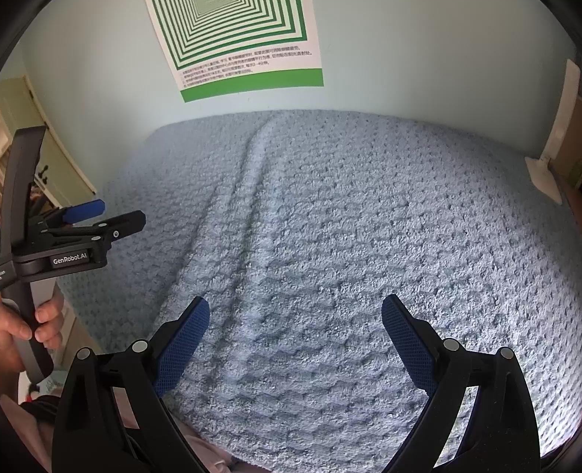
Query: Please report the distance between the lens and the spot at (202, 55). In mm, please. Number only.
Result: 467
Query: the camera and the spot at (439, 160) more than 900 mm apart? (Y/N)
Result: N.
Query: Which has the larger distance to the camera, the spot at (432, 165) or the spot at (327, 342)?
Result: spot at (432, 165)
